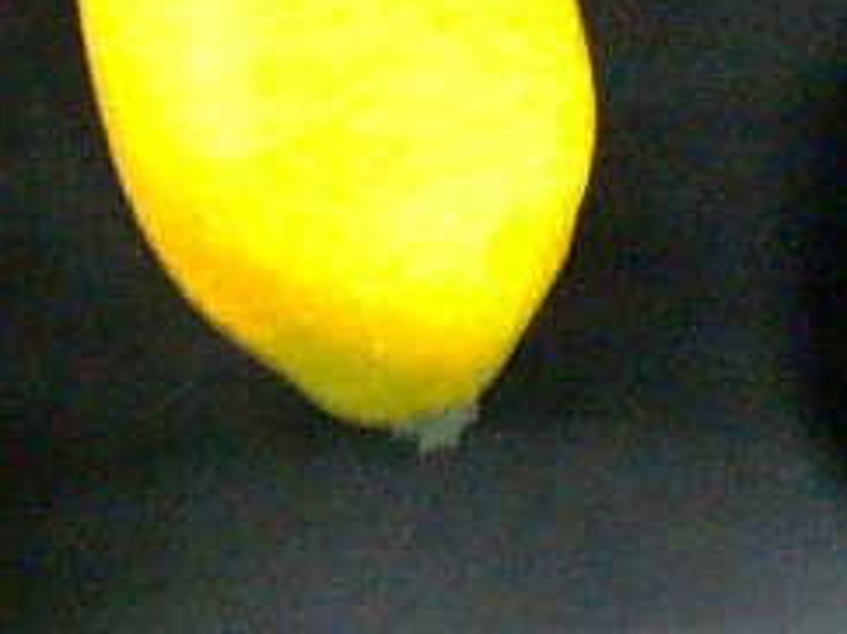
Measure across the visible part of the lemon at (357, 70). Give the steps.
Physical span ≈ 5.1 cm
Endpoints: (103, 125), (582, 23)
Apparent span = √((582 - 103)² + (125 - 23)²) = 490 px
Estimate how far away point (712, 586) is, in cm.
18.3
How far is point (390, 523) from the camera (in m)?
0.184
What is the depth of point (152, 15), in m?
0.139
